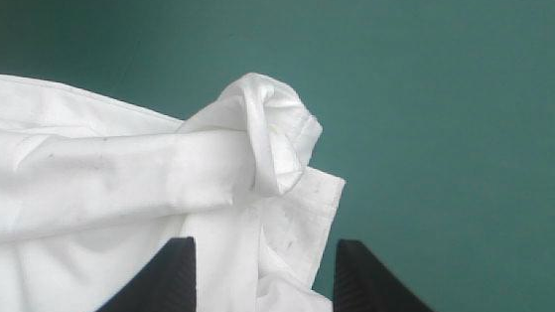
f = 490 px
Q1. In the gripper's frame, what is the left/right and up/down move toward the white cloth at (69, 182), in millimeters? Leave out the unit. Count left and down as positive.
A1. 99, 34

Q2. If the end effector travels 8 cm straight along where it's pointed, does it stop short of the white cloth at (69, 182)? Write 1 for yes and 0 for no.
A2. 1

